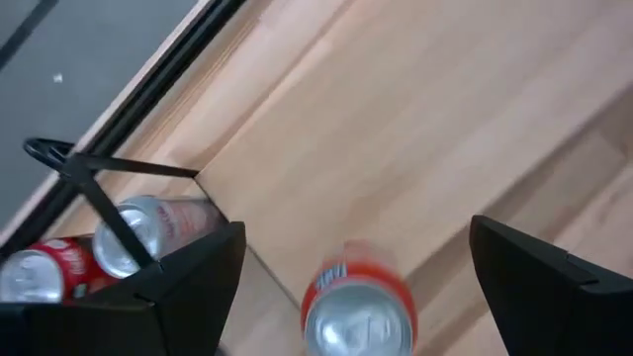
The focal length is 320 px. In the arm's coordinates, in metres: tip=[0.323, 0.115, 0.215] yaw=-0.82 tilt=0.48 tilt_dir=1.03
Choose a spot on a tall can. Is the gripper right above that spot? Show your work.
Tall can: pixel (359, 316)
Where the gripper would land: (359, 223)
Gap right in the picture ≈ 0.002 m
Gap up in the picture ≈ -0.046 m
Picture right, in the arm's axes = (cos(yaw), sin(yaw)) = (cos(-0.82), sin(-0.82)) = (0.682, -0.731)
Picture up, in the arm's axes = (-sin(yaw), cos(yaw)) = (0.731, 0.682)
Move = gap right × picture right + gap up × picture up = 0.002 × (0.682, -0.731) + (-0.046) × (0.731, 0.682) = (-0.032, -0.033) m
Goal = tip + move = (0.323, 0.115) + (-0.032, -0.033) = (0.291, 0.082) m
Length of the move = √((-0.032)² + (-0.033)²) = 0.046 m
Lined up (within 0.02 m)? 0.046 ≥ 0.02, so no
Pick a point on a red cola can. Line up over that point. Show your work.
Red cola can: pixel (51, 273)
Where the gripper would land: (359, 223)
Gap right in the picture ≈ -0.225 m
Gap up in the picture ≈ -0.036 m
Picture right, in the arm's axes = (cos(yaw), sin(yaw)) = (cos(-0.82), sin(-0.82)) = (0.682, -0.731)
Picture up, in the arm's axes = (-sin(yaw), cos(yaw)) = (0.731, 0.682)
Move = gap right × picture right + gap up × picture up = -0.225 × (0.682, -0.731) + (-0.036) × (0.731, 0.682) = (-0.180, 0.140) m
Goal = tip + move = (0.323, 0.115) + (-0.180, 0.140) = (0.143, 0.255) m
Length of the move = √((-0.180)² + 0.140²) = 0.228 m
Lined up before the move (within 0.02 m)? 0.228 ≥ 0.02, so no
